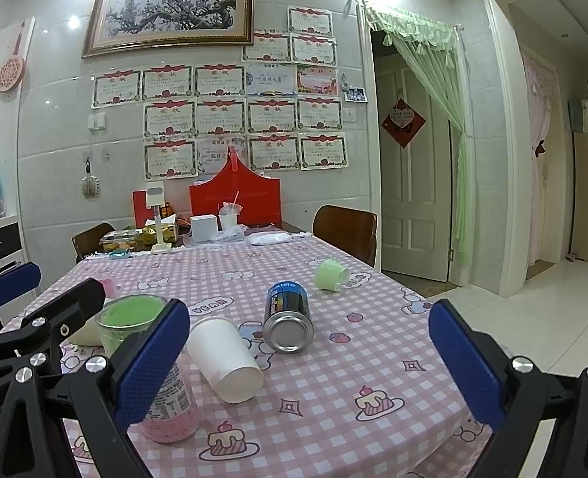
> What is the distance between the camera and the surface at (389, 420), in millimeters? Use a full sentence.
The surface at (389, 420) appears at a camera distance of 243 millimeters.
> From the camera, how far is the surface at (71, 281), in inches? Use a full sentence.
From the lens, the surface at (71, 281) is about 25 inches away.
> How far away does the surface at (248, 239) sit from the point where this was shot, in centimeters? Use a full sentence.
In camera coordinates, the surface at (248, 239) has a depth of 101 centimeters.
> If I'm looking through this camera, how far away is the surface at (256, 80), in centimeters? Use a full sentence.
From where the picture was taken, the surface at (256, 80) is about 142 centimeters away.
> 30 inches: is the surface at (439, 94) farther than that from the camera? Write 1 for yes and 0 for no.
1
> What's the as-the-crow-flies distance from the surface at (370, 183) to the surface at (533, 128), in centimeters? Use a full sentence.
A straight line from the surface at (370, 183) to the surface at (533, 128) would be 150 centimeters long.
